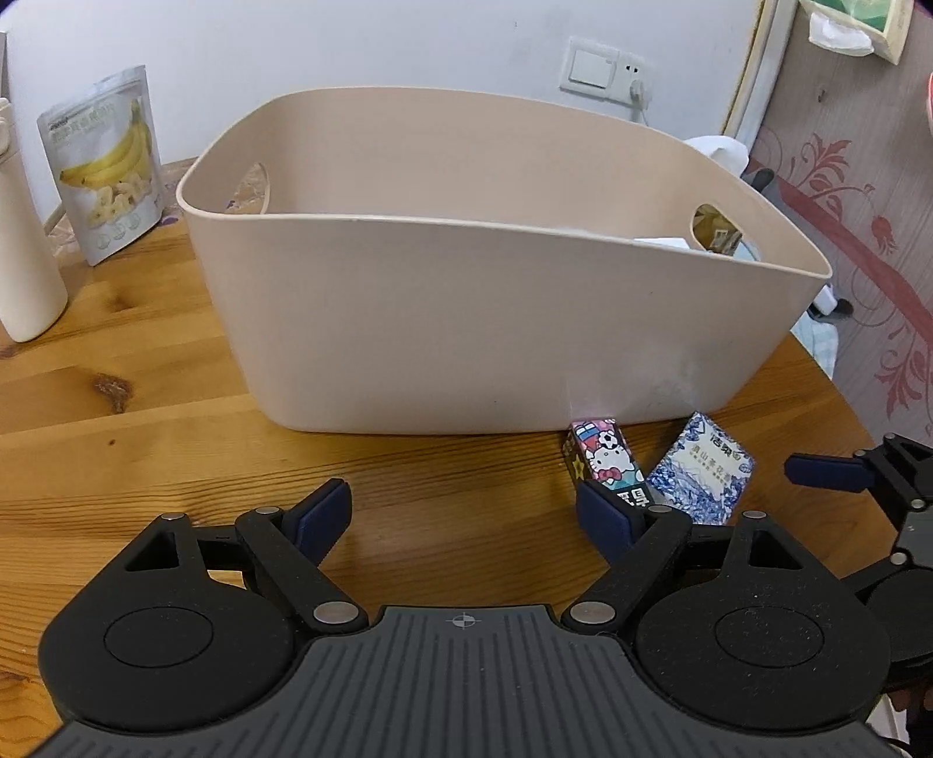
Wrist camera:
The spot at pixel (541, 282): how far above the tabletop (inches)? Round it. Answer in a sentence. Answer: It's 4 inches up.
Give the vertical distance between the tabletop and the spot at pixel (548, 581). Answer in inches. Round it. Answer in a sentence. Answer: It's 0 inches up.
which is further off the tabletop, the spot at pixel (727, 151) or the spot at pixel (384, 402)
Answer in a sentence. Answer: It's the spot at pixel (727, 151).
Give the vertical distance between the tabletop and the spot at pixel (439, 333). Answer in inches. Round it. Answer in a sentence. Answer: Its height is 3 inches.
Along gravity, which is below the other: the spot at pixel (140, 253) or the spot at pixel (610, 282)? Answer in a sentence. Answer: It's the spot at pixel (140, 253).
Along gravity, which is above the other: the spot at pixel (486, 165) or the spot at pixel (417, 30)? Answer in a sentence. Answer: It's the spot at pixel (417, 30).
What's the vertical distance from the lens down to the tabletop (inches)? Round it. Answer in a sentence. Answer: It's 7 inches up.
